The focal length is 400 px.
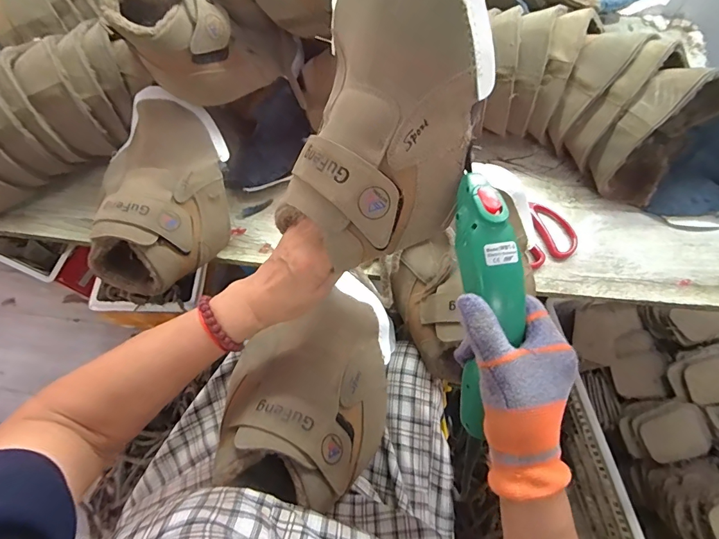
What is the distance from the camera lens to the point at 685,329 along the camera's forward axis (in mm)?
875

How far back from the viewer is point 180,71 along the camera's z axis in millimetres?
492

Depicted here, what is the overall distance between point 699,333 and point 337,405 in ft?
2.977

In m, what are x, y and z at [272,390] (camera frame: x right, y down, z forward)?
(-0.085, 0.119, 0.392)

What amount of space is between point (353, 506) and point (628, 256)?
50.0 cm

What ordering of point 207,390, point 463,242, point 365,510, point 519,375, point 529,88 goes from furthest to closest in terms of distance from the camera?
point 529,88, point 207,390, point 365,510, point 463,242, point 519,375

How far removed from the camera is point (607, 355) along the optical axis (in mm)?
890

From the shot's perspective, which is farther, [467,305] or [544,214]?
[544,214]

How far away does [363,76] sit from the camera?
1.066 feet

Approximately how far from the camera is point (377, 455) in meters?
0.503

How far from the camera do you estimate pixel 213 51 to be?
19.19 inches

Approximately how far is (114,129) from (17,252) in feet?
2.349

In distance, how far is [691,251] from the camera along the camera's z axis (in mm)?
575

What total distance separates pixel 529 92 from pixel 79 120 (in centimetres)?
63.1

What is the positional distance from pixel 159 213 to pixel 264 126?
0.729 feet

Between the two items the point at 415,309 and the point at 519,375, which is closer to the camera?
the point at 519,375

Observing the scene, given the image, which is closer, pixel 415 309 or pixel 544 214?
pixel 415 309

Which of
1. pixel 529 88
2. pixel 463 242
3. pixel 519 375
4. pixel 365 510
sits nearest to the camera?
pixel 519 375

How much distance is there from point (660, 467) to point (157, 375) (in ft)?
3.160

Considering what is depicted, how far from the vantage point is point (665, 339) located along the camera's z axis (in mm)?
935

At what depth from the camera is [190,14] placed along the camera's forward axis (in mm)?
462

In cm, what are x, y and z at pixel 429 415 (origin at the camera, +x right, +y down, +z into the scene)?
(9.0, 18.7, 51.1)

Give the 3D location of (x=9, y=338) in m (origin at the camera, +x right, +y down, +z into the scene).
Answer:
(-1.013, 0.200, 1.156)
